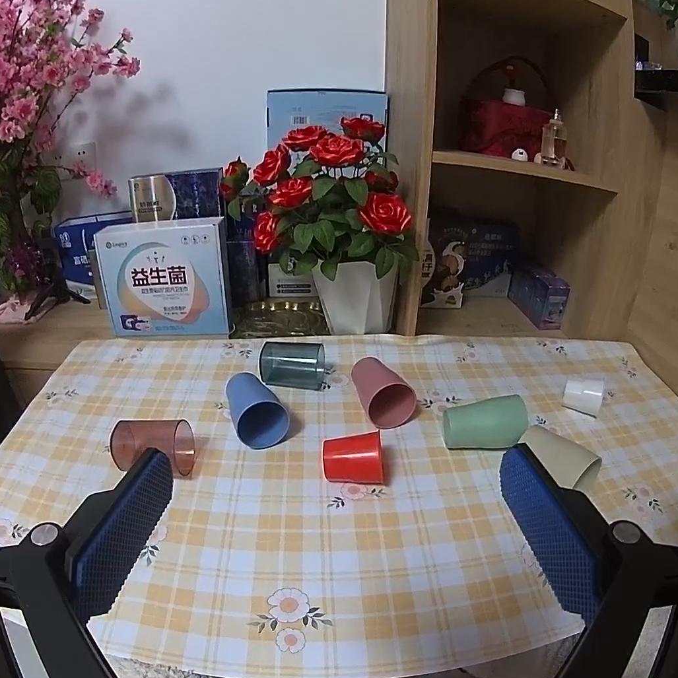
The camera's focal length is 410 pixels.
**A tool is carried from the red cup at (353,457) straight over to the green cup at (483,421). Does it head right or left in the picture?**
Right.

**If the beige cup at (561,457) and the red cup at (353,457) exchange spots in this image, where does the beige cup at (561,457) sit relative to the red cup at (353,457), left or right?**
Left.

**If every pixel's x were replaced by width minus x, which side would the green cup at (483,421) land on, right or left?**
Left.

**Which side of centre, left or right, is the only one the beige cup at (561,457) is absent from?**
Left.

